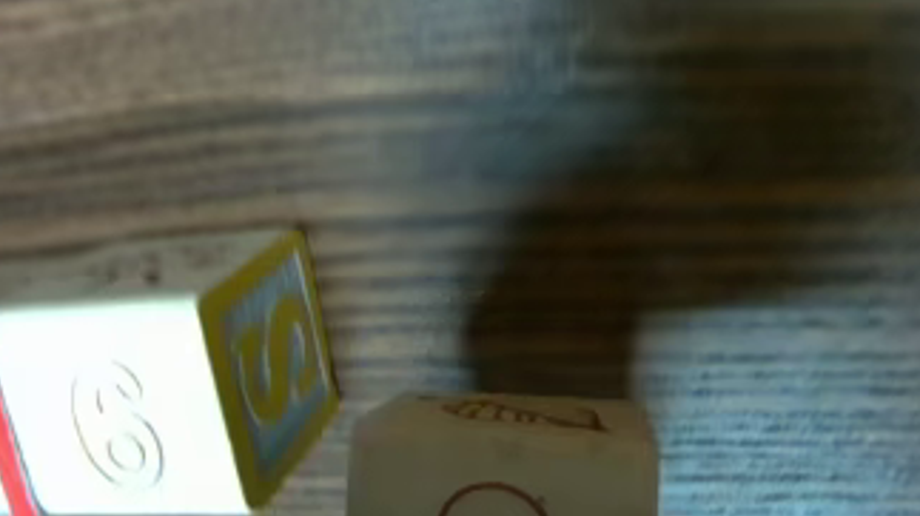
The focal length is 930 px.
If the white block located at 158,346 tows the pale block located at 499,497 behind it, which way is the pair heading in the image, left or right?

left

If this photo were flipped left to right, would the white block located at 158,346 appear to the right or left of the pale block located at 499,497?

right

